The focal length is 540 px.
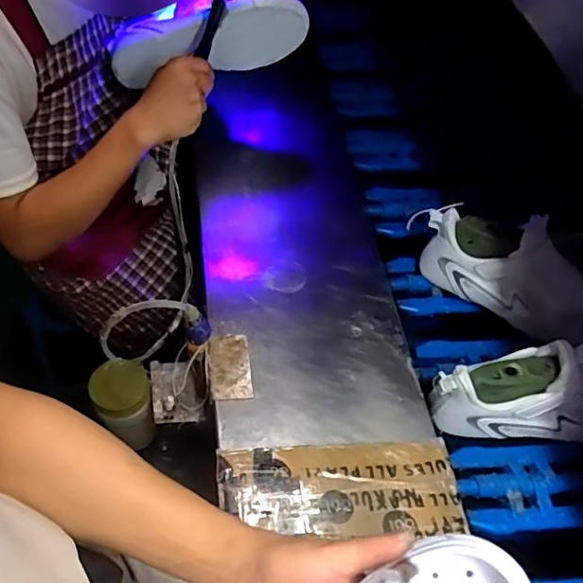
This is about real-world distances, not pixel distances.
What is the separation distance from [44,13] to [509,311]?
0.693 metres

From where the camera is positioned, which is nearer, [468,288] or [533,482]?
[533,482]

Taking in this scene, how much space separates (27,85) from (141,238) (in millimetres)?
309

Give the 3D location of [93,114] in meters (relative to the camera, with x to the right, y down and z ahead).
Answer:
(-0.300, -0.262, 0.784)

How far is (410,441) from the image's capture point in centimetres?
59.2

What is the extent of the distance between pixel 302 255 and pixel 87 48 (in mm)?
401

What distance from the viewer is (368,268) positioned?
747mm

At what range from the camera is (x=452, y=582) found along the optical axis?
0.369m

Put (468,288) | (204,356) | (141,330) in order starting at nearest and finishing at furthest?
(204,356), (468,288), (141,330)

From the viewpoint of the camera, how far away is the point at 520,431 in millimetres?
637

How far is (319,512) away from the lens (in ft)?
1.747

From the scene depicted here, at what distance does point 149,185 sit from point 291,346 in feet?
1.447

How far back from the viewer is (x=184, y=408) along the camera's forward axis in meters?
0.631

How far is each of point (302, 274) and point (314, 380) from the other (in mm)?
160

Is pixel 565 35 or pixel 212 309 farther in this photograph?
pixel 565 35

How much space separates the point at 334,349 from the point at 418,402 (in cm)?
11.0

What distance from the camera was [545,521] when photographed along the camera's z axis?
0.603 m

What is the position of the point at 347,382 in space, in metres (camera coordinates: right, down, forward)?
(0.060, 0.107, 0.629)

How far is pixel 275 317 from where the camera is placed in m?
0.678

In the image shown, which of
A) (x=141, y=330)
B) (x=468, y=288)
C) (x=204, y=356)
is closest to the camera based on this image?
(x=204, y=356)

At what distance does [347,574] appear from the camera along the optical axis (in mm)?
371

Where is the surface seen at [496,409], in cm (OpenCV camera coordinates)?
(21.3, 13.0, 61.5)

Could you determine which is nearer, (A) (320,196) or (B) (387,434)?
(B) (387,434)
